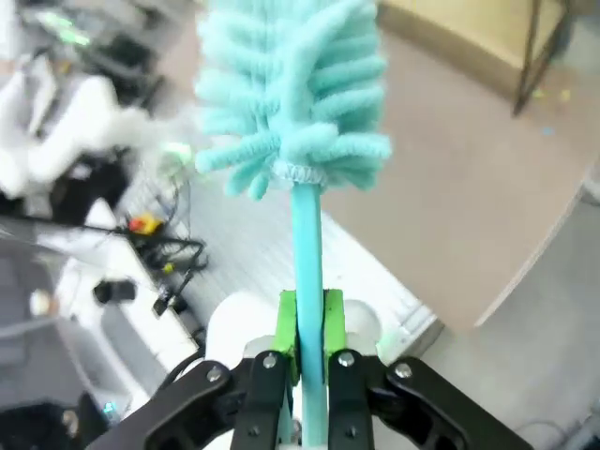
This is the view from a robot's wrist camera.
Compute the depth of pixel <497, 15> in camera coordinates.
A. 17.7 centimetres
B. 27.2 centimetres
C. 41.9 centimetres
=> C
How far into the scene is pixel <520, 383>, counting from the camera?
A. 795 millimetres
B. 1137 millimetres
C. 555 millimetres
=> B
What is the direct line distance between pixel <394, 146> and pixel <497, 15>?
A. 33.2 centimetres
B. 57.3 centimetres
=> A
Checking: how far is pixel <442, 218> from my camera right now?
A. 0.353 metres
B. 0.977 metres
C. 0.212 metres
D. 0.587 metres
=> D
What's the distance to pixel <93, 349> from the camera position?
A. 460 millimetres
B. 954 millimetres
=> B
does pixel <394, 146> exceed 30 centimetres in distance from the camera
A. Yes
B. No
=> A
